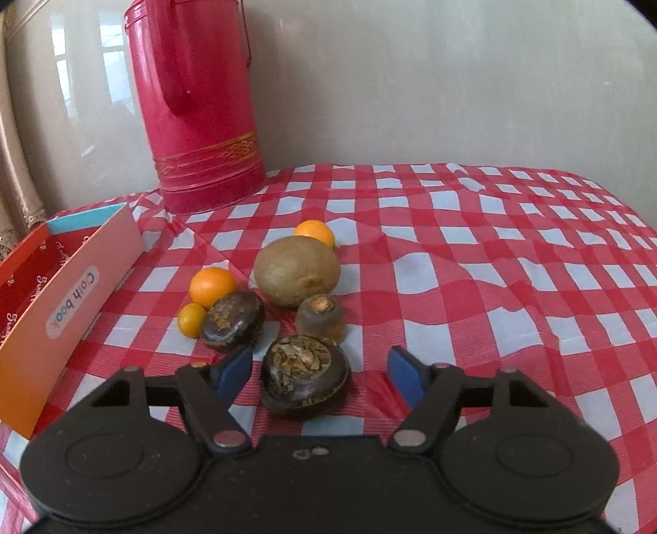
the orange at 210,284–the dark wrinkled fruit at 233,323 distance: 0.043m.
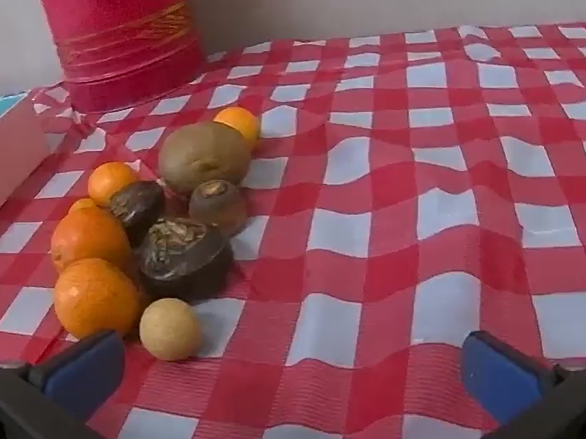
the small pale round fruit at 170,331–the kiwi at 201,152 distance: 0.117m.
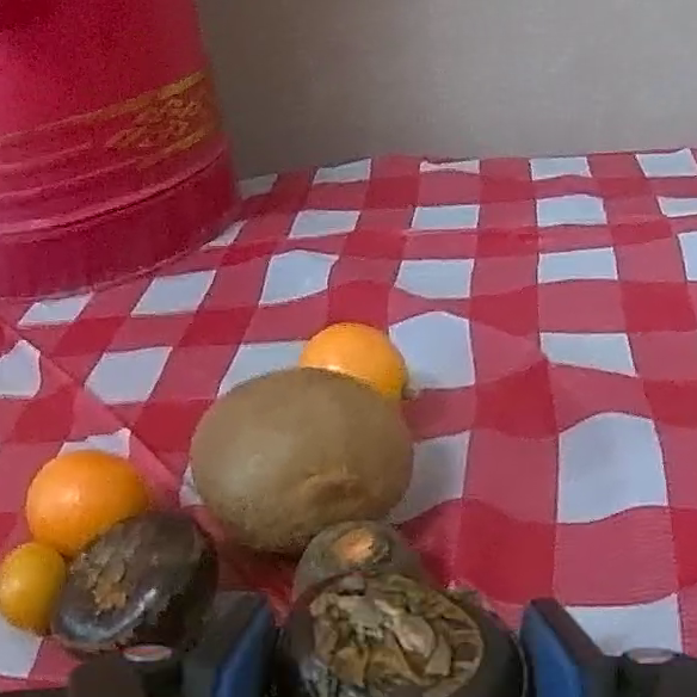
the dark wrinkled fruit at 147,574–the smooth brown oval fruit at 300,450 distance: 0.046m.
